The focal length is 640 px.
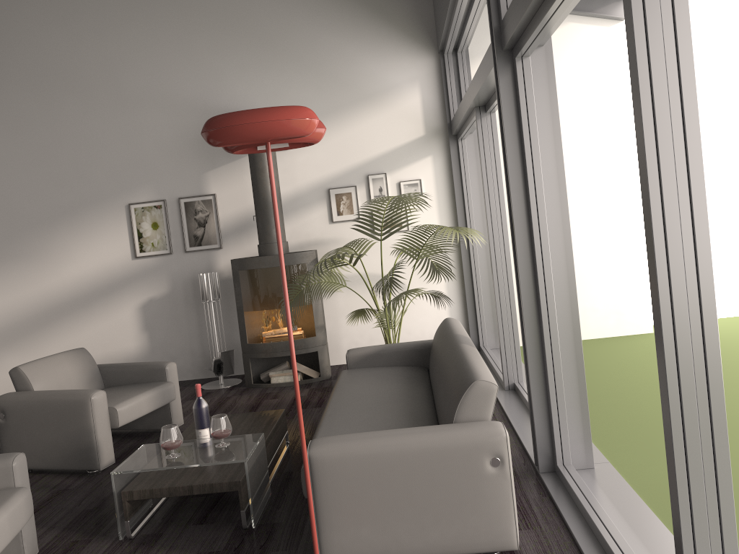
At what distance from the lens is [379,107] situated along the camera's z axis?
656 cm

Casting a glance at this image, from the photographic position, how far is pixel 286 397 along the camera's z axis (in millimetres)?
5609

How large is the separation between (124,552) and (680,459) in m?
2.54

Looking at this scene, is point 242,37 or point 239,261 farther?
point 242,37

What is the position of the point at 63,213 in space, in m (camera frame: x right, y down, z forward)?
(-3.24, -0.41, 6.77)

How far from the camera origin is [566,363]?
332 cm

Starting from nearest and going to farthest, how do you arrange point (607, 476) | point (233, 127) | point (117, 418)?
point (233, 127) → point (607, 476) → point (117, 418)

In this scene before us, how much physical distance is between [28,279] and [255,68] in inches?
130

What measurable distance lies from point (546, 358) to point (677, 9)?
78.2 inches

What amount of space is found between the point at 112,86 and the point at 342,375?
4.26 metres

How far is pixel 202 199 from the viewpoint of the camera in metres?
6.67

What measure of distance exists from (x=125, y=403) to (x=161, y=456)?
46.4 inches

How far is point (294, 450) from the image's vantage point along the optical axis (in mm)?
4201

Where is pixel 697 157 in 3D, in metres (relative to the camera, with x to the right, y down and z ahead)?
(0.87, -0.25, 1.69)

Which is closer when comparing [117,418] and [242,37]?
[117,418]

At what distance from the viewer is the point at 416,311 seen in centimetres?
664

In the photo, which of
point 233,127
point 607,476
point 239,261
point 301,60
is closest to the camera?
point 233,127

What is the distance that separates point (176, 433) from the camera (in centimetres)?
325

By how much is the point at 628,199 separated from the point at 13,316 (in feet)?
21.5

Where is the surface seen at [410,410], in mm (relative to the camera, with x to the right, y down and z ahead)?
(218, 850, 3426)

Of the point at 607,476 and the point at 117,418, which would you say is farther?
the point at 117,418

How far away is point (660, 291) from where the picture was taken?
67.2 inches

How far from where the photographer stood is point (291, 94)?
6593 millimetres
